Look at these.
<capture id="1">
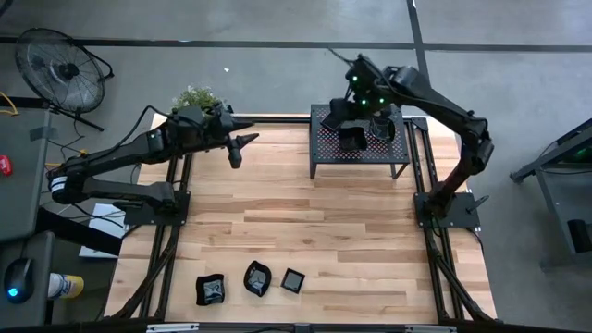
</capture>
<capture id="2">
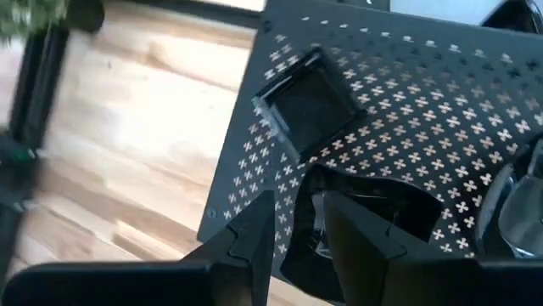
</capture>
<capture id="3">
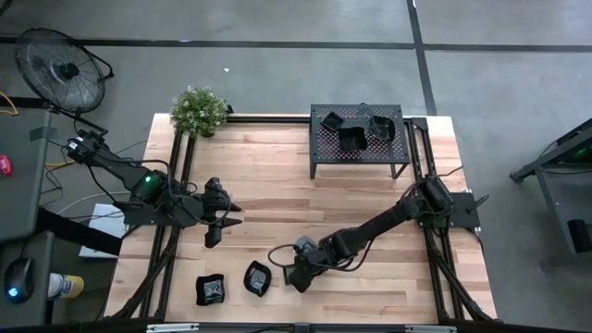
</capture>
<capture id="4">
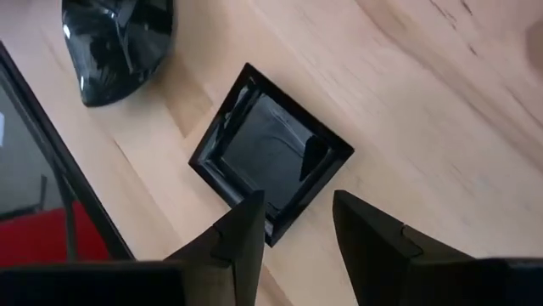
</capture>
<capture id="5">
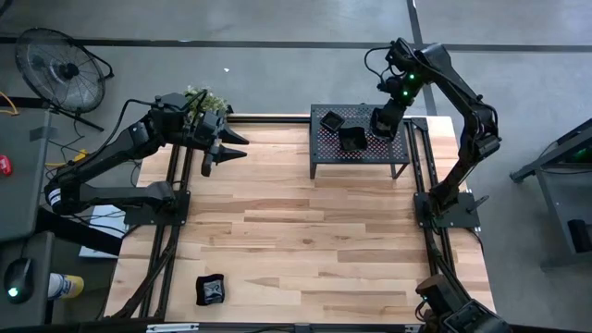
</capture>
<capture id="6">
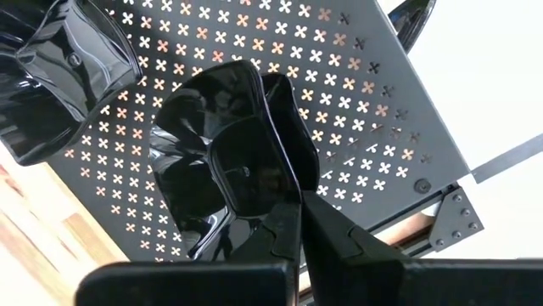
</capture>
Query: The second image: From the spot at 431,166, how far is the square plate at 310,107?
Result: The direct distance between the spot at 431,166 and the square plate at 310,107 works out to 9.8cm.
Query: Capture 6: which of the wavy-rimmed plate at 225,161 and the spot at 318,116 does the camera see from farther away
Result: Of the wavy-rimmed plate at 225,161 and the spot at 318,116, the one farther from the camera is the spot at 318,116.
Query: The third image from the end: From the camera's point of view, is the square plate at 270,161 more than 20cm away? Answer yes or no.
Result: No
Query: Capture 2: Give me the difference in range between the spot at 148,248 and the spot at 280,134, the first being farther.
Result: Relative to the spot at 280,134, the spot at 148,248 is further back by 24.6cm.
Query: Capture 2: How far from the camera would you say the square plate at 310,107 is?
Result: The camera is separated from the square plate at 310,107 by 20.7cm.
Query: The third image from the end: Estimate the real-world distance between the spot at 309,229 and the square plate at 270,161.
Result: The direct distance between the spot at 309,229 and the square plate at 270,161 works out to 4.1cm.
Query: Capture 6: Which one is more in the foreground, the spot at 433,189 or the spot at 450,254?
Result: Out of the spot at 433,189 and the spot at 450,254, closest to the camera is the spot at 433,189.
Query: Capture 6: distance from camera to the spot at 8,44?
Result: The distance between the lens and the spot at 8,44 is 15.0cm.
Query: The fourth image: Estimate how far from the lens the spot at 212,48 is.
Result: The camera is separated from the spot at 212,48 by 15.5cm.
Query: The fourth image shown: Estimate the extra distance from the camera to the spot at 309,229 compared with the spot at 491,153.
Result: The additional distance from the camera to the spot at 309,229, beyond the spot at 491,153, is 3.7cm.
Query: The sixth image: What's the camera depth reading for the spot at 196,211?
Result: The spot at 196,211 appears at a camera distance of 12.9cm.
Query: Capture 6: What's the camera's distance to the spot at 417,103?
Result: The spot at 417,103 appears at a camera distance of 16.0cm.
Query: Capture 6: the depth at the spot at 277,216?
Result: The distance between the lens and the spot at 277,216 is 8.0cm.
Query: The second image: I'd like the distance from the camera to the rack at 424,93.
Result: Looking through the camera, the rack at 424,93 is about 19.9cm away.
